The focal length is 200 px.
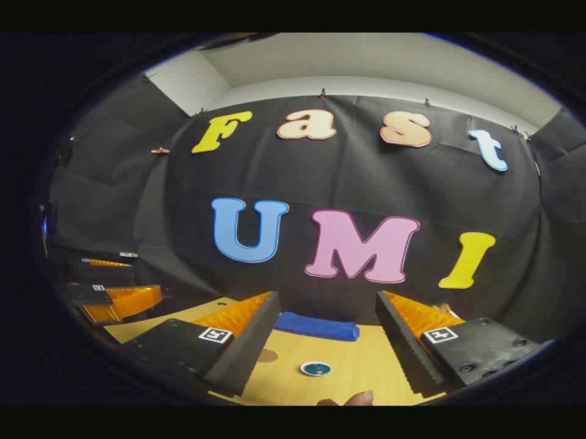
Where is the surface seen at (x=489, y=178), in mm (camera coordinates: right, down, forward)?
(808, -211, 488)

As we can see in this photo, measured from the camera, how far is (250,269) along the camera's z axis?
0.772 metres

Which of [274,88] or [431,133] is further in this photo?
[274,88]

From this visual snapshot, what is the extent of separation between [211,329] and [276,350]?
695mm

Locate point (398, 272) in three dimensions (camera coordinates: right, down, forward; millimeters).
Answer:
(360, 210, 578)

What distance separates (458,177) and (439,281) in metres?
0.474

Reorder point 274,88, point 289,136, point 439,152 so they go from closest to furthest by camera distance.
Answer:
point 439,152
point 289,136
point 274,88

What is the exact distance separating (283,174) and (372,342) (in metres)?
0.894

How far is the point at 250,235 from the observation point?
78.5 centimetres

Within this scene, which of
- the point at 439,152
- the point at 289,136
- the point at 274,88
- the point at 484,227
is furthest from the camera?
the point at 274,88

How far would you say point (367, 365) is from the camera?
460 mm

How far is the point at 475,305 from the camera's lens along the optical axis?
433 mm

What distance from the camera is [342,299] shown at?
641 millimetres

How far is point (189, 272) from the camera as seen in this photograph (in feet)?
2.835

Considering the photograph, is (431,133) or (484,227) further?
(431,133)

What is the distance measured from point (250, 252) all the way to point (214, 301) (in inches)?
15.62

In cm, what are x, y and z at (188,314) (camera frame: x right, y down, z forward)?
(-53.1, 50.1, 73.7)

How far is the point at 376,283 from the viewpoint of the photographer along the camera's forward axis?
0.605 meters

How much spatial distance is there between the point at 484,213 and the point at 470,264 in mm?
246

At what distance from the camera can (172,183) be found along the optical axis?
0.949 m

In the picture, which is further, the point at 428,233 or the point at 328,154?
the point at 328,154

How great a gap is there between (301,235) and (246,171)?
392 mm

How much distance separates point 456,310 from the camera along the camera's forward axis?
468mm
